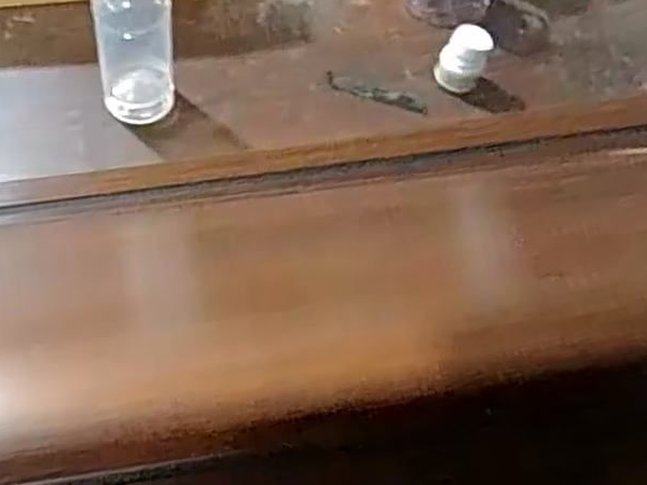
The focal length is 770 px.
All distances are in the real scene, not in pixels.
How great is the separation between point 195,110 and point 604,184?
0.34 meters

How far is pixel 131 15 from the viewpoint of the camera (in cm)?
58.2

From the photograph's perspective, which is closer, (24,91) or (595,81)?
(24,91)

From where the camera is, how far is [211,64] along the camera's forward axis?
727 mm

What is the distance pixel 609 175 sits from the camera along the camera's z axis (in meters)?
0.65

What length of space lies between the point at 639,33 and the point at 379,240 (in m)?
0.33

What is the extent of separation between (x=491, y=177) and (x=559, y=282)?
105 millimetres

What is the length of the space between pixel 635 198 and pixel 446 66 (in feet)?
0.64

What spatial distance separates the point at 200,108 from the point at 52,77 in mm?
143

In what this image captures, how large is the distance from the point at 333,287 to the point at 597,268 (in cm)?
22.0

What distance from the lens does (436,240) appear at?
2.425 feet

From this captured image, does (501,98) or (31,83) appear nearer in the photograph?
(31,83)

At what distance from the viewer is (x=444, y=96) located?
750mm

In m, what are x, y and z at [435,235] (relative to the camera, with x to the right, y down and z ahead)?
(0.098, -0.009, 0.736)

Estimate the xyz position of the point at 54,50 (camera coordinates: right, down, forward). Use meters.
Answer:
(-0.280, -0.201, 0.755)

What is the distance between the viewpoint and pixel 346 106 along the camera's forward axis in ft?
2.37

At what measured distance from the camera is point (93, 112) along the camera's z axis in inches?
26.46

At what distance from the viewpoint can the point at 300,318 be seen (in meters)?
0.73

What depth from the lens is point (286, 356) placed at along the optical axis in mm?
731

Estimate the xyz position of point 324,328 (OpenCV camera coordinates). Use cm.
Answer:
(-0.2, 7.8, 74.3)
